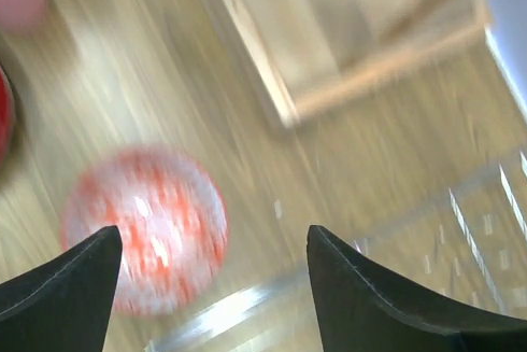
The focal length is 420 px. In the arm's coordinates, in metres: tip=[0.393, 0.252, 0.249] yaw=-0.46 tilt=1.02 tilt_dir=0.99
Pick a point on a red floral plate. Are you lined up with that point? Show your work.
Red floral plate: at (154, 193)
Going straight down, the gripper lands at: (175, 237)
Gap right in the picture ~ -0.018 m
Gap up in the picture ~ 0.036 m
Picture right, in the arm's axes = (cos(yaw), sin(yaw)) = (cos(-0.46), sin(-0.46)) = (0.896, -0.444)
Picture up, in the arm's axes = (-sin(yaw), cos(yaw)) = (0.444, 0.896)
Move = gap right * picture right + gap up * picture up = -0.018 * (0.896, -0.444) + 0.036 * (0.444, 0.896) = (0.000, 0.040) m
New position = tip + move = (0.393, 0.252) + (0.000, 0.040) = (0.393, 0.292) m
Distance to move = sqrt(0.000**2 + 0.040**2) = 0.040 m
Lined up (within 0.02 m)? 0.040 >= 0.02, so no
